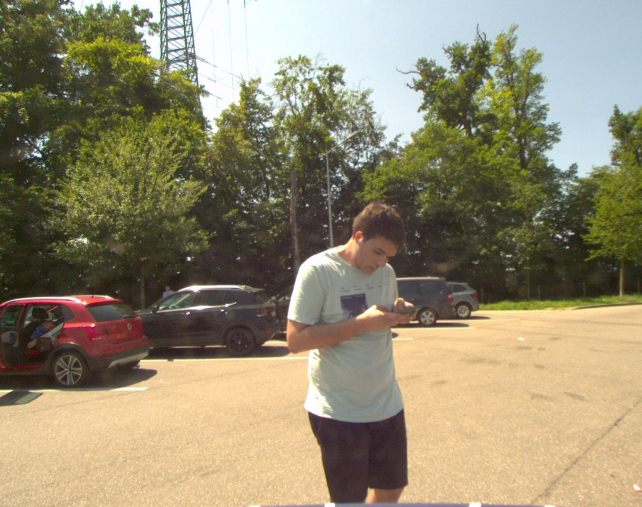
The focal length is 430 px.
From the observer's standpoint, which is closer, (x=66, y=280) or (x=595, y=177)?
(x=66, y=280)

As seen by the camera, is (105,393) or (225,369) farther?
(225,369)

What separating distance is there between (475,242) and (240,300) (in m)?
20.1

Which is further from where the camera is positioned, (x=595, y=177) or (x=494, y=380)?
(x=595, y=177)

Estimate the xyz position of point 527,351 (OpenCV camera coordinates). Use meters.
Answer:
(4.76, 2.24, 9.55)

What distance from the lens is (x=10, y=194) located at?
20825mm

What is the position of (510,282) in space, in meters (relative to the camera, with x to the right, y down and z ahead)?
(14.79, 2.29, 32.91)

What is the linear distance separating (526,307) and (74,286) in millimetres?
22079

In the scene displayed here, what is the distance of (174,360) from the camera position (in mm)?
9935

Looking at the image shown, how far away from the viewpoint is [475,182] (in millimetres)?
32194

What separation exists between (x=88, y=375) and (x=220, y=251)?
659 inches

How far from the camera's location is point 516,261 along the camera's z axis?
28.2 meters

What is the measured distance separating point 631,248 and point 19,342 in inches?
1257

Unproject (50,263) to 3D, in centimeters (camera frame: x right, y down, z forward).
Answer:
(-1272, 52, 2070)

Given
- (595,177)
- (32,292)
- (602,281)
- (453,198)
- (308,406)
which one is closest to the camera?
(308,406)

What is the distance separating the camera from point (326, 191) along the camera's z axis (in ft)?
95.4

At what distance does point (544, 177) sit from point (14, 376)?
120ft

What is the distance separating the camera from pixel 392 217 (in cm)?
2637

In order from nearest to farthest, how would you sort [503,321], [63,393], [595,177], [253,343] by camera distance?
[63,393], [253,343], [503,321], [595,177]

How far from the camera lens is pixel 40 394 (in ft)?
23.3

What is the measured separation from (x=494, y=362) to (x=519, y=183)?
82.4ft

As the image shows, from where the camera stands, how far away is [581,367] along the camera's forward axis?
7.58m

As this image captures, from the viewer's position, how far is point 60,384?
22.2 ft
